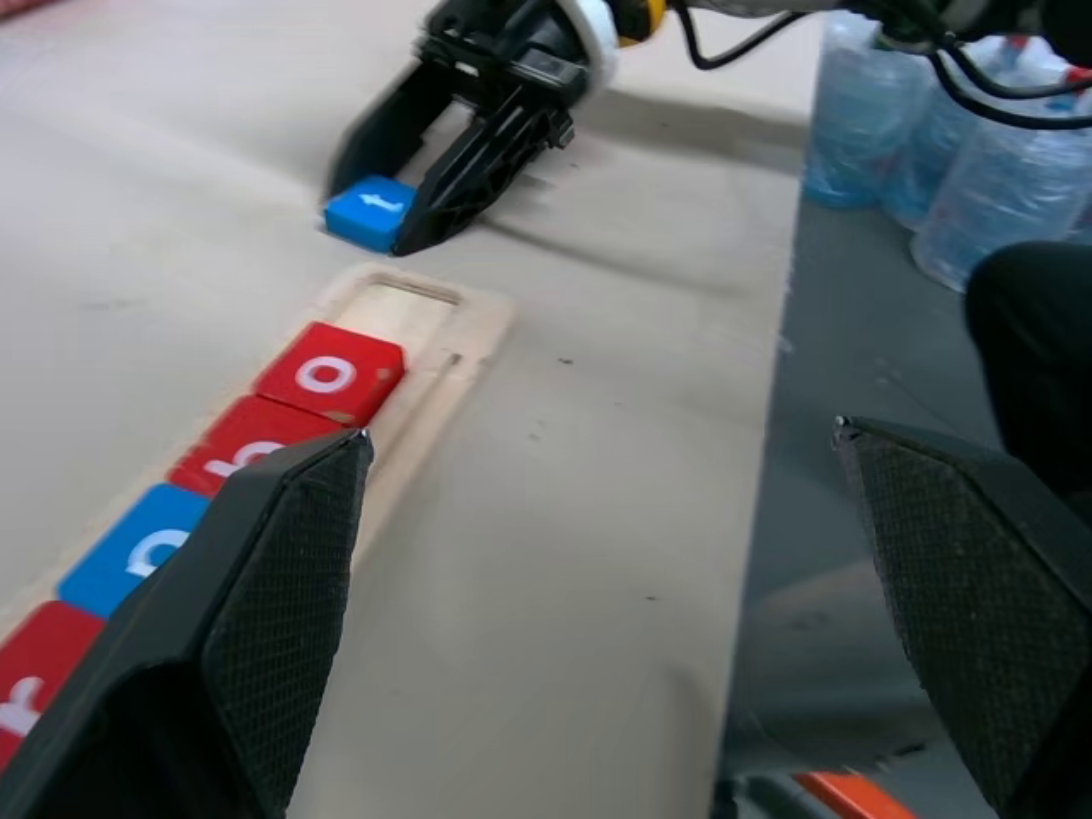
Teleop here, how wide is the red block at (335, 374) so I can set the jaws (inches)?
1.3in.
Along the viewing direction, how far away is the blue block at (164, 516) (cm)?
14.6cm.
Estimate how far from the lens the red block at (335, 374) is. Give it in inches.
7.1in.
